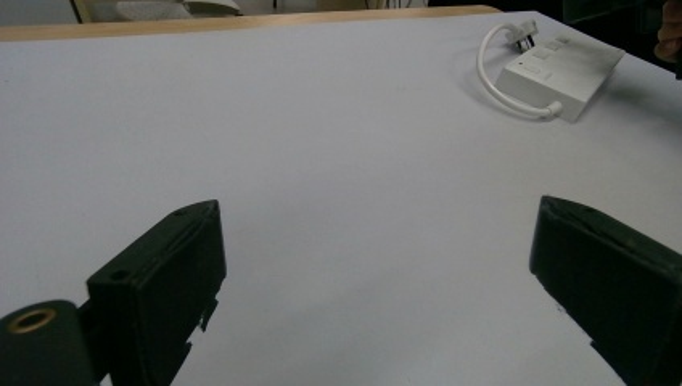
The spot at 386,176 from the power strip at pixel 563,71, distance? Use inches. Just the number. 10.6
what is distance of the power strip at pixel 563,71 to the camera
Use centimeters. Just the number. 37.6
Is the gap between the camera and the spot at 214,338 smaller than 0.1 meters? no
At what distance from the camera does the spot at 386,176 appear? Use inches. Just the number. 10.0
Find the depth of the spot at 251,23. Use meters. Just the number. 0.467
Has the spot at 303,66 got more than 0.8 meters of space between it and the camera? no
